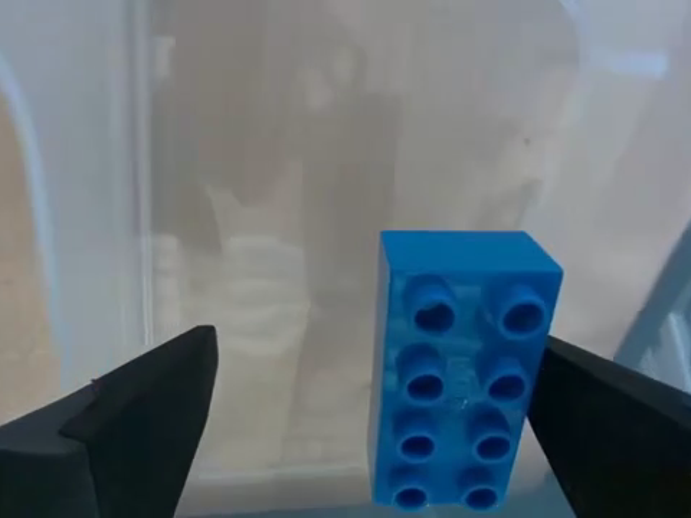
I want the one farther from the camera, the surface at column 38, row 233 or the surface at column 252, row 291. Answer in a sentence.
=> Of the surface at column 38, row 233 and the surface at column 252, row 291, the more remote from the camera is the surface at column 252, row 291.
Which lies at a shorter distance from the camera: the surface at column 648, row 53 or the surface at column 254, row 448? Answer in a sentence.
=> Of the two, the surface at column 648, row 53 and the surface at column 254, row 448, the one nearest the camera is the surface at column 648, row 53.
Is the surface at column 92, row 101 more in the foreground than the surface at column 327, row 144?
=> yes
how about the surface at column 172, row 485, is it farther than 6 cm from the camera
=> yes
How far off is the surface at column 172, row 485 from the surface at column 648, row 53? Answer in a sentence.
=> The estimated distance from the surface at column 172, row 485 to the surface at column 648, row 53 is 17.4 cm.
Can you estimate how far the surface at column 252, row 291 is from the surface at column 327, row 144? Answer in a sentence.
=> The distance separating the surface at column 327, row 144 and the surface at column 252, row 291 is roughly 5.0 cm.
